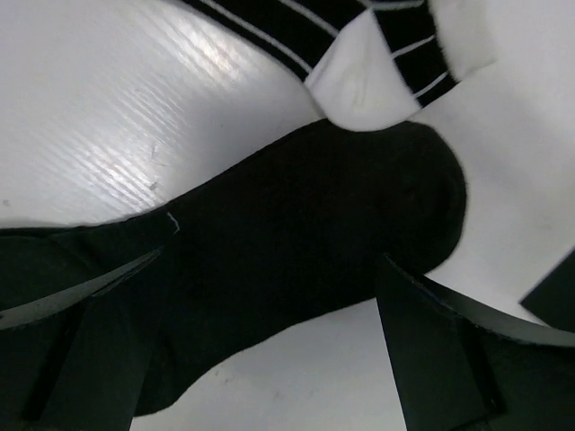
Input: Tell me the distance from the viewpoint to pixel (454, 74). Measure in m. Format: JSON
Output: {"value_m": 0.151}
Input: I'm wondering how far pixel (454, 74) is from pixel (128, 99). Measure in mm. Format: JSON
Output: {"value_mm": 141}
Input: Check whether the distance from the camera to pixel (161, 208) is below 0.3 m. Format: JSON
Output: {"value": true}
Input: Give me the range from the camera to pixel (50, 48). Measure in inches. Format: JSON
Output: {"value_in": 5.5}
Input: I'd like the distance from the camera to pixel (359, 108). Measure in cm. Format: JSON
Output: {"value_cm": 15.0}
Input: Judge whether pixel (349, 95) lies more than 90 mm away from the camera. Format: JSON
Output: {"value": true}
